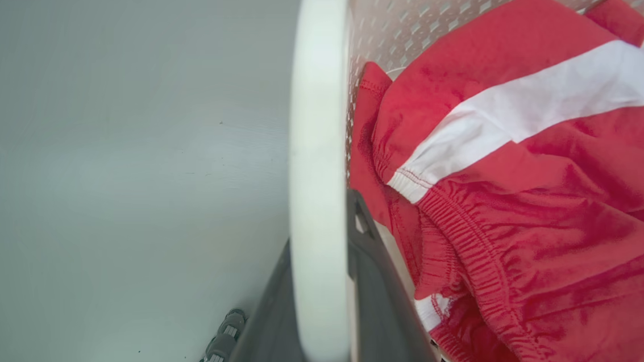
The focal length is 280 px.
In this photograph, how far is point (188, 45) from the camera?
1.030 feet

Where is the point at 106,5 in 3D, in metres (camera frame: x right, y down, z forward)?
(-0.239, -0.194, 0.305)

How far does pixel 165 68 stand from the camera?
31.3 cm

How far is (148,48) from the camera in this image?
12.22 inches

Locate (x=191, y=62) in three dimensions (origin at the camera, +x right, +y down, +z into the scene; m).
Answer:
(-0.145, -0.132, 0.314)

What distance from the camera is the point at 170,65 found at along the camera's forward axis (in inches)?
12.32

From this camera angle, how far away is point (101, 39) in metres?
0.305

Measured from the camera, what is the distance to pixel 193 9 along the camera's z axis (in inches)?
12.53

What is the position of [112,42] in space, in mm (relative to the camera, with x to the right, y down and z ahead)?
(-230, -153, 306)

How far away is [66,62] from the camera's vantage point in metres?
0.302

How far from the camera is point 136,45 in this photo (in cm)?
30.9

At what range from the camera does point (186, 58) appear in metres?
0.314
